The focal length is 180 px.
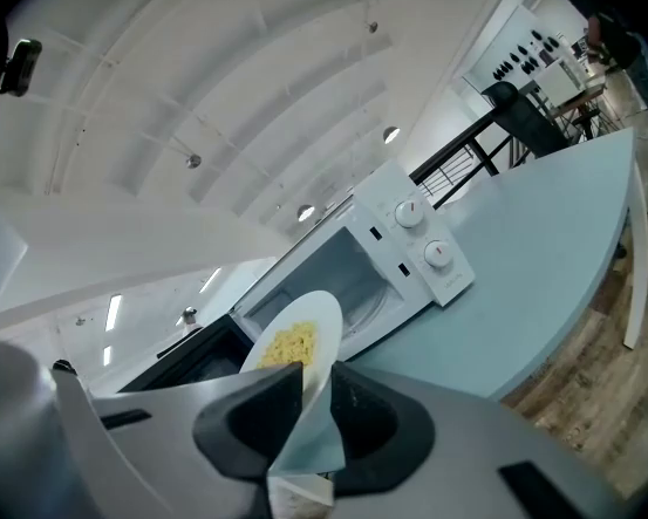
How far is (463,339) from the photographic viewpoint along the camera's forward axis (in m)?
0.198

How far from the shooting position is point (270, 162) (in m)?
3.702

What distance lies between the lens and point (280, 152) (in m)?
3.686

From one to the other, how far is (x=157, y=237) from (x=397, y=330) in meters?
2.972

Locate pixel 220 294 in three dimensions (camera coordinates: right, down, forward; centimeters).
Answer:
(-317.4, 105.5, 487.8)

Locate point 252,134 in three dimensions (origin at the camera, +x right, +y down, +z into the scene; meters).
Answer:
(-1.314, -2.397, 2.846)

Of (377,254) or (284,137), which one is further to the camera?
(284,137)

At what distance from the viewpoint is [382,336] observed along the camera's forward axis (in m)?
0.347

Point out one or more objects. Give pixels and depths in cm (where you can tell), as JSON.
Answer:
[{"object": "food", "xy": [290, 343], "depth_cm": 14.9}, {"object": "plate", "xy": [321, 314]}]

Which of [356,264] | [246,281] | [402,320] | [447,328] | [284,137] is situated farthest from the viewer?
[246,281]

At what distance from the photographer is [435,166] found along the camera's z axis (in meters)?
0.946

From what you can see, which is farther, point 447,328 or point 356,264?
point 356,264

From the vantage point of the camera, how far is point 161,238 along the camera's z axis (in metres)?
1.954

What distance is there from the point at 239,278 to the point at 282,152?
3.682 metres

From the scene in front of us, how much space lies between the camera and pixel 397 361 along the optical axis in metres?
0.259

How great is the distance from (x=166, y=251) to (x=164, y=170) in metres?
1.313

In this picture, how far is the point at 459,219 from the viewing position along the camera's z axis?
58.9 cm

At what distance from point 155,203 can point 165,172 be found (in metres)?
0.565
